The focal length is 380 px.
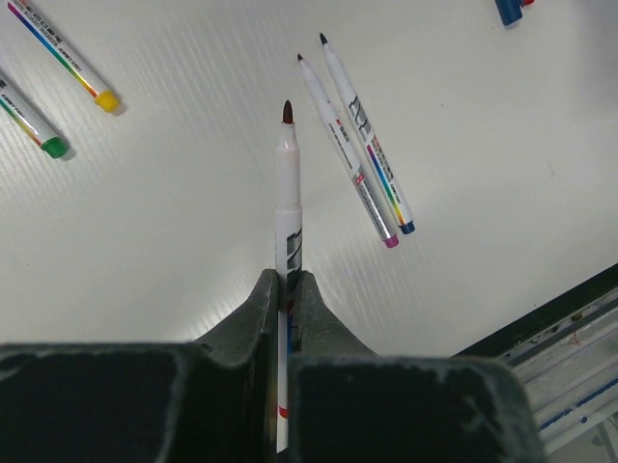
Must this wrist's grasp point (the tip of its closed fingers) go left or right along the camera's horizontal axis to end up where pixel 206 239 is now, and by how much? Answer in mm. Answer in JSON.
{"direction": "left", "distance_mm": 62}

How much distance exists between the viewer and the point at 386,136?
0.24 meters

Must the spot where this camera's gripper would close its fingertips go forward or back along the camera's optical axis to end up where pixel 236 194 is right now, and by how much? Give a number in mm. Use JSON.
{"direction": "forward", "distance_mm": 78}

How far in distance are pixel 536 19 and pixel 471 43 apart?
54 millimetres

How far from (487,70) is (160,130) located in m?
0.22

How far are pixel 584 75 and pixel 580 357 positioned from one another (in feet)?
0.73

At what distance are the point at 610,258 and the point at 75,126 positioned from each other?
39.4cm

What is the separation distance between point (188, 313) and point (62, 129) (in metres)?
0.12

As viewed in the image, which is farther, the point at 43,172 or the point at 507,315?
the point at 507,315

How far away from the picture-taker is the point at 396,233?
25.2 cm

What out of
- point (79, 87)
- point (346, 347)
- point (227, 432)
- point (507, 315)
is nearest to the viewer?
point (227, 432)

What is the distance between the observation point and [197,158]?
8.66 inches

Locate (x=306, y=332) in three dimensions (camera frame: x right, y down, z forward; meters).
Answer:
(0.000, 0.022, 0.086)

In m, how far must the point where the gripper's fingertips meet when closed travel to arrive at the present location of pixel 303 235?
0.09

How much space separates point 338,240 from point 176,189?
0.344 feet

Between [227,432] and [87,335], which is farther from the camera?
[87,335]

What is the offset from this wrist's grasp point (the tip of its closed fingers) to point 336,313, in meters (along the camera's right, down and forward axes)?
(0.018, 0.035, 0.105)

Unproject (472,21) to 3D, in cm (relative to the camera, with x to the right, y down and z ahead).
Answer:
(10.9, -14.1, 24.8)

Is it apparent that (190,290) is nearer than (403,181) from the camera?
Yes

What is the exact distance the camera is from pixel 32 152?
200mm

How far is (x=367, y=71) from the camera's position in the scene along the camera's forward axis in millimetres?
236

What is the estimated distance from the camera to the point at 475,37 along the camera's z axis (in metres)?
0.25

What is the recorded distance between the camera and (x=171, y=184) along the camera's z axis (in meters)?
0.22

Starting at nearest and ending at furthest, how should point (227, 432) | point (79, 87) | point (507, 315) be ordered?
1. point (227, 432)
2. point (79, 87)
3. point (507, 315)

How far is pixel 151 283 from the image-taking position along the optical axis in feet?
0.73

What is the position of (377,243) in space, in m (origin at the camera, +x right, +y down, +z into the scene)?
(0.046, 0.006, 0.254)

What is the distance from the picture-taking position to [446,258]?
26.8cm
